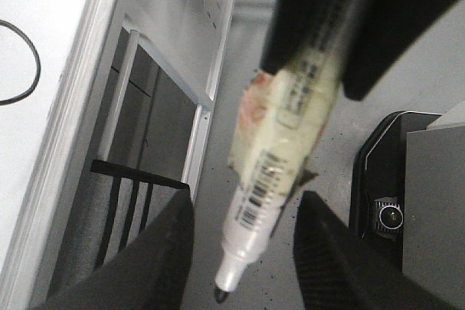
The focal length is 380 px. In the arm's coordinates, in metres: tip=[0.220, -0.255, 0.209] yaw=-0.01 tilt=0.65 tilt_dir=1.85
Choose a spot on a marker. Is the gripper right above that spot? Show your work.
Marker: at (269, 172)
Going straight down, the gripper lands at: (244, 218)
Error right in the picture ≈ 0.010 m
Error up in the picture ≈ 0.011 m
Picture right, in the arm's axes = (cos(yaw), sin(yaw)) = (cos(-0.01), sin(-0.01)) = (1.000, -0.010)
Picture up, in the arm's axes = (-sin(yaw), cos(yaw)) = (0.010, 1.000)
Move = error right × picture right + error up × picture up = 0.010 × (1.000, -0.010) + 0.011 × (0.010, 1.000) = (0.010, 0.011) m
Goal = tip + move = (0.220, -0.255) + (0.010, 0.011) = (0.230, -0.244) m
Distance to move = √(0.010² + 0.011²) = 0.015 m
Lined up (within 0.02 m)? 0.015 < 0.02, so yes
